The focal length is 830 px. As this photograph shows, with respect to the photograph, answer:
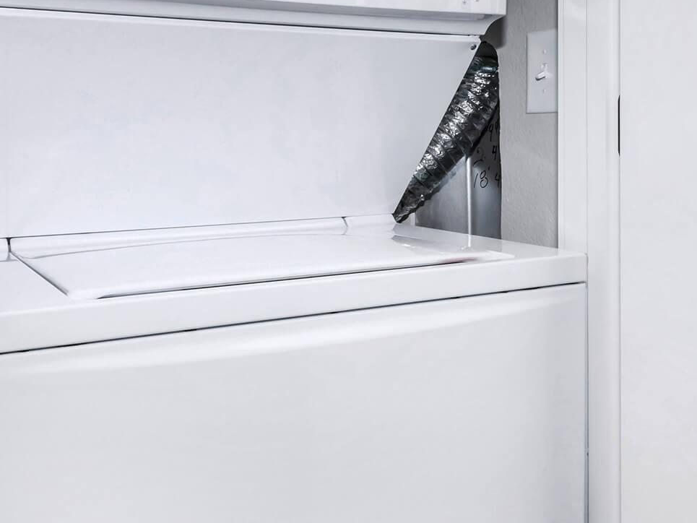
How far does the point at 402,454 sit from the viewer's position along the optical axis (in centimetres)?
103

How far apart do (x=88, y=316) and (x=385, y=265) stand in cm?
38

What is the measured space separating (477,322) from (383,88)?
412 mm

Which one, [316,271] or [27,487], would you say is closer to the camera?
[27,487]

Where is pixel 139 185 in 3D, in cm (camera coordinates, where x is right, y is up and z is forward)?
(-30, 11, 116)

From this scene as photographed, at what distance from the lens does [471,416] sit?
42.8 inches

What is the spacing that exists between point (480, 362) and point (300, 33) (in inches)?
20.0

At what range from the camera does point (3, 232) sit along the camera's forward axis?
109cm

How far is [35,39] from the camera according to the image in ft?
3.19

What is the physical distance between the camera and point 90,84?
1.05 meters

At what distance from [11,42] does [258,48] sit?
33 cm

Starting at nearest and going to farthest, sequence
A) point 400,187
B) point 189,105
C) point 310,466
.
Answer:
point 310,466 < point 189,105 < point 400,187

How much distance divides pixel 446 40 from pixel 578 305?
1.44ft

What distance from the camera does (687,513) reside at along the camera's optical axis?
115 centimetres

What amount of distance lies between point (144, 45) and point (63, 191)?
23 centimetres

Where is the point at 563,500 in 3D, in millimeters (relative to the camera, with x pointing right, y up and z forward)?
(300, -335, 1212)

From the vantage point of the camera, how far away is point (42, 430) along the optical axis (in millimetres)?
802

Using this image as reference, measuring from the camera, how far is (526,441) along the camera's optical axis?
1.15 meters

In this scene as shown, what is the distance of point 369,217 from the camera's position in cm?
141

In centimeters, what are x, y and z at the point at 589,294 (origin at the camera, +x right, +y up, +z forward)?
(35, -4, 123)

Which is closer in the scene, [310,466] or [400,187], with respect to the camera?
[310,466]

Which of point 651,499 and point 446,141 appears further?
point 446,141

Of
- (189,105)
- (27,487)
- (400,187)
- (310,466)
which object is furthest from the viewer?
(400,187)
